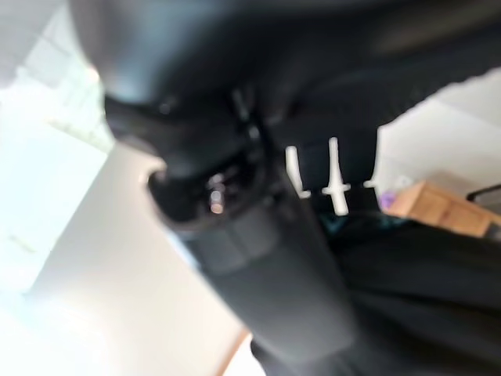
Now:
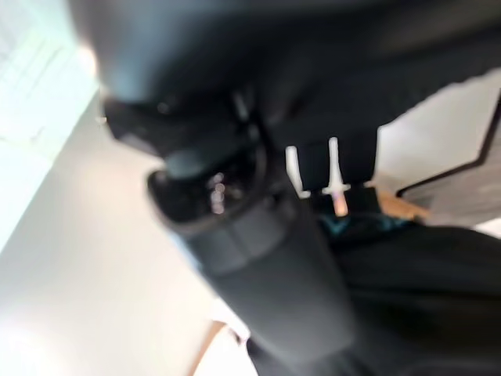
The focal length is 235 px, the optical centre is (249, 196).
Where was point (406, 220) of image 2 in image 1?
on the gripper
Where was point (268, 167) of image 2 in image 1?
moved
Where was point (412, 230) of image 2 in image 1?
on the gripper
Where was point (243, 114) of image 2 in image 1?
moved
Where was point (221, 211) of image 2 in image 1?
moved
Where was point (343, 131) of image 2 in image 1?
on the gripper
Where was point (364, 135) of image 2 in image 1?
on the gripper
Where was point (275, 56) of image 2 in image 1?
on the gripper
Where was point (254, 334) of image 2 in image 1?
on the gripper
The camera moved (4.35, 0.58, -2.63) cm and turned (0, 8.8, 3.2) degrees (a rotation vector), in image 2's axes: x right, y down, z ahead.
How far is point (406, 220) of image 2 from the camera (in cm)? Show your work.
Match in image 1: it moves with the camera, so can't triangulate
Estimated depth ≈ 12.7 cm
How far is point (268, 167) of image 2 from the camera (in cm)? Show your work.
Match in image 1: it moved, so can't triangulate
Estimated depth ≈ 6.7 cm
